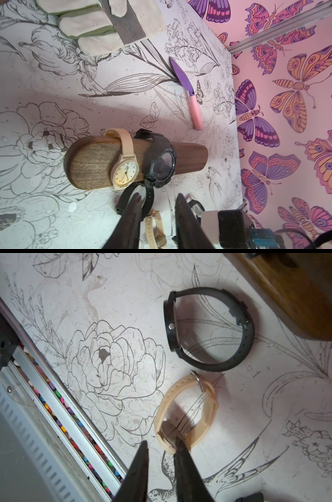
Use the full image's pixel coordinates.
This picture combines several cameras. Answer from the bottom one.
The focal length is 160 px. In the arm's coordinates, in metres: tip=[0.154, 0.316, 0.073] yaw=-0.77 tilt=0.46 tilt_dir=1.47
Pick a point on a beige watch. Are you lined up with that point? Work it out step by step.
Beige watch: pixel (209, 403)
Going straight down, the gripper lands at: (181, 406)
Offset right in the picture ≈ 0.026 m
Offset up in the picture ≈ 0.010 m
Picture right, in the arm's axes = (cos(yaw), sin(yaw)) = (cos(-0.77), sin(-0.77)) = (0.718, -0.696)
Picture up, in the arm's axes = (-sin(yaw), cos(yaw)) = (0.696, 0.718)
Move = offset right × picture right + offset up × picture up = 0.026 × (0.718, -0.696) + 0.010 × (0.696, 0.718) = (0.026, -0.011) m
Goal = tip + move = (0.154, 0.316) + (0.026, -0.011) = (0.180, 0.305) m
Length of the move = √(0.026² + (-0.011)²) = 0.028 m
Lined up (within 0.02 m)? 0.028 ≥ 0.02, so no
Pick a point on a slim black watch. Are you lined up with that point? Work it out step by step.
Slim black watch: pixel (172, 329)
Going straight down, the gripper lands at: (181, 406)
Offset right in the picture ≈ -0.001 m
Offset up in the picture ≈ 0.070 m
Picture right, in the arm's axes = (cos(yaw), sin(yaw)) = (cos(-0.77), sin(-0.77)) = (0.718, -0.696)
Picture up, in the arm's axes = (-sin(yaw), cos(yaw)) = (0.696, 0.718)
Move = offset right × picture right + offset up × picture up = -0.001 × (0.718, -0.696) + 0.070 × (0.696, 0.718) = (0.048, 0.051) m
Goal = tip + move = (0.154, 0.316) + (0.048, 0.051) = (0.202, 0.367) m
Length of the move = √(0.048² + 0.051²) = 0.070 m
Lined up (within 0.02 m)? 0.070 ≥ 0.02, so no
